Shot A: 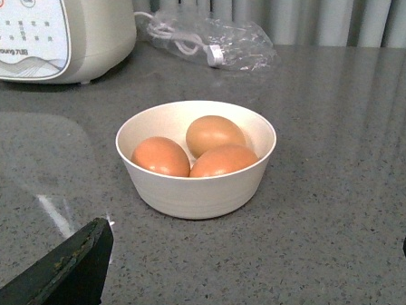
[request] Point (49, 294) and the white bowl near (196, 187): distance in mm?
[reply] Straight line: 154 mm.
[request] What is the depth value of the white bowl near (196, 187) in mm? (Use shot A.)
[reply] It's roughly 225 mm from the lens.
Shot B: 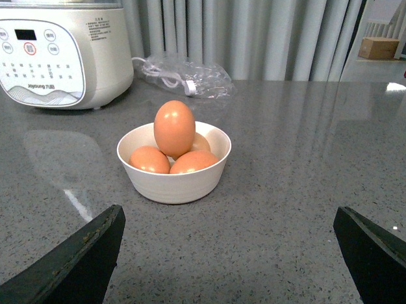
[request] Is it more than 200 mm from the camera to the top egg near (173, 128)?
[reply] yes
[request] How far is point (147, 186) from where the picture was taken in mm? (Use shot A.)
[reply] Close to 241 mm.
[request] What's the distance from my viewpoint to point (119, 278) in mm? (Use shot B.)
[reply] 187 mm.
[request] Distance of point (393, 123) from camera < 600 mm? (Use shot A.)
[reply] yes
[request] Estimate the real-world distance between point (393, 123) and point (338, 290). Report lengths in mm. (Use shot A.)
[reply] 249 mm
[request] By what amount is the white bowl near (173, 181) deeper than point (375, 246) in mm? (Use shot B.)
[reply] About 148 mm.
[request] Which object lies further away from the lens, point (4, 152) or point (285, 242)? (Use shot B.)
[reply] Point (4, 152) lies farther out.
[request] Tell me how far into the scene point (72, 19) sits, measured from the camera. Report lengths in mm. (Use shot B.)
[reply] It's about 377 mm away.
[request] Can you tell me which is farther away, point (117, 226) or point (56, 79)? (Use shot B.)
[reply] Farther: point (56, 79)
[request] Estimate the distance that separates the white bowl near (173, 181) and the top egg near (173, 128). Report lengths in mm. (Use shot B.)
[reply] Somewhere around 55 mm.
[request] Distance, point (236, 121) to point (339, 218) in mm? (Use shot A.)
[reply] 113 mm or so.
